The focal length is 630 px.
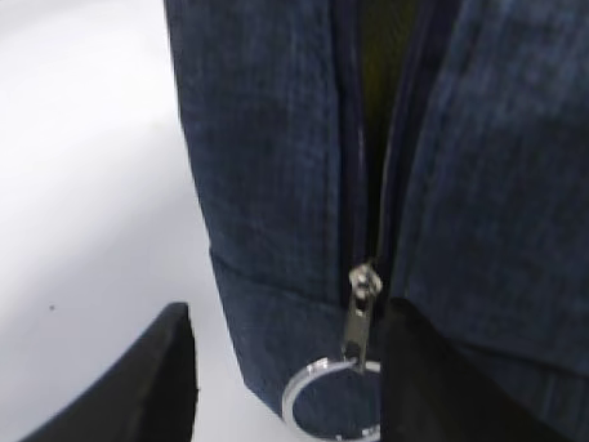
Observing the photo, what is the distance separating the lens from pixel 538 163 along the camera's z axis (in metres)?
0.100

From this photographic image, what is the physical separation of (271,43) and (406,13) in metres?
0.026

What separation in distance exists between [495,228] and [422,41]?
0.115 feet

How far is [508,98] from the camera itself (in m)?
0.097

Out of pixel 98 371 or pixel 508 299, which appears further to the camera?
pixel 98 371

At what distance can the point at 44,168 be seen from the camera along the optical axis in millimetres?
394

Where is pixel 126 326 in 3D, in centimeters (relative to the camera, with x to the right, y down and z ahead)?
(-7.4, 4.7, 28.2)

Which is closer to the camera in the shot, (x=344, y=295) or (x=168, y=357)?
(x=168, y=357)

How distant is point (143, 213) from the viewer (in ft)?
1.122

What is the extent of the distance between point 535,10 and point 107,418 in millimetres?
80

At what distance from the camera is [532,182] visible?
0.337 feet

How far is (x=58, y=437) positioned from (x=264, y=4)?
0.081 m

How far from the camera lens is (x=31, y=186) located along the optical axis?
38.1 cm

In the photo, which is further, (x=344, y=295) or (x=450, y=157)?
(x=344, y=295)

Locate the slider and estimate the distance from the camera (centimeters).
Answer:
(364, 280), 14.0 centimeters

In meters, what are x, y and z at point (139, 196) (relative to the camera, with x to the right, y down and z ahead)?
(-0.087, -0.014, 0.355)

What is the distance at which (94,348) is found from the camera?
276 millimetres

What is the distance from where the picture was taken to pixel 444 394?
0.086 meters
